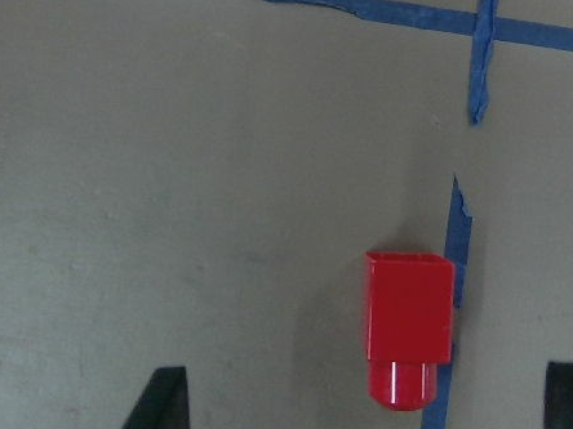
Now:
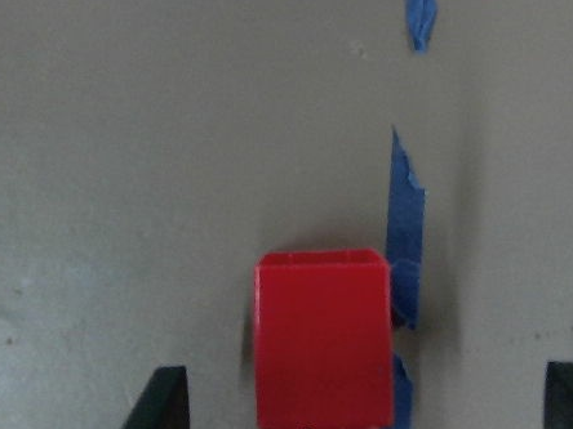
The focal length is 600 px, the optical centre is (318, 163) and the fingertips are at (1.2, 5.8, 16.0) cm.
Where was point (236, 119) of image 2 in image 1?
[351, 162]
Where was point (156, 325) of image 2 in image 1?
[289, 294]
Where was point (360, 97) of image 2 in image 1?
[434, 153]
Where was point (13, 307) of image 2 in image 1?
[196, 277]
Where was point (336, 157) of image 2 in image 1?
[415, 192]
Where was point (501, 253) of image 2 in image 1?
[519, 262]
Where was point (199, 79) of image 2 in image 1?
[328, 134]
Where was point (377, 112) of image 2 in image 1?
[445, 164]
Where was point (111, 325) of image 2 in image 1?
[260, 293]
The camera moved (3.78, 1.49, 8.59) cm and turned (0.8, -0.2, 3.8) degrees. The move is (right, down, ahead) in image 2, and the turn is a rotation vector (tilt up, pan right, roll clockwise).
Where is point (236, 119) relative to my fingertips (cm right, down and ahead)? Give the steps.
Match in image 1: (351, 162)
Lens distortion: small
Without the rotation = (351, 162) rotated by (-0.8, 0.2, -3.8) degrees = (353, 168)
Shift in x = 353 - 236 = 117 px
Pixels from centre = 353 - 318 = 35 px
Depth = (focal length · move right - pixels from centre · move ahead) / shift = (600 · 3.78 - 35 · 8.59) / 117 = (2268 - 300.65) / 117 = 1967.35 / 117 = 16.8 cm
Right of the camera = (x - centre x) · depth / focal length = (236 - 318) · 16.8 / 600 = -2.3 cm
Down from the camera = (y - centre y) · depth / focal length = (119 - 163) · 16.8 / 600 = -1.2 cm
From the fingertips = (right, down, depth) - fingertips = (-2.3, -1.2, 16.8) - (1.2, 5.8, 16.0) = (-3.5, -7.0, 0.8) cm
Would closing now pinch that exact spot? no
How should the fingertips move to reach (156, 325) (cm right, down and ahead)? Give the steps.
Match in image 1: (289, 294)
Lens distortion: small
Without the rotation = (289, 294) rotated by (-0.8, 0.2, -3.8) degrees = (300, 304)
Shift in x = 300 - 156 = 144 px
Pixels from centre = 300 - 318 = -18 px
Depth = (focal length · move right - pixels from centre · move ahead) / shift = (600 · 3.78 - (-18) · 8.59) / 144 = (2268 - (-154.62)) / 144 = 2422.62 / 144 = 16.8 cm
Right of the camera = (x - centre x) · depth / focal length = (156 - 318) · 16.8 / 600 = -4.5 cm
Down from the camera = (y - centre y) · depth / focal length = (325 - 163) · 16.8 / 600 = 4.5 cm
From the fingertips = (right, down, depth) - fingertips = (-4.5, 4.5, 16.8) - (1.2, 5.8, 16.0) = (-5.7, -1.3, 0.8) cm
Would closing now pinch that exact spot? no
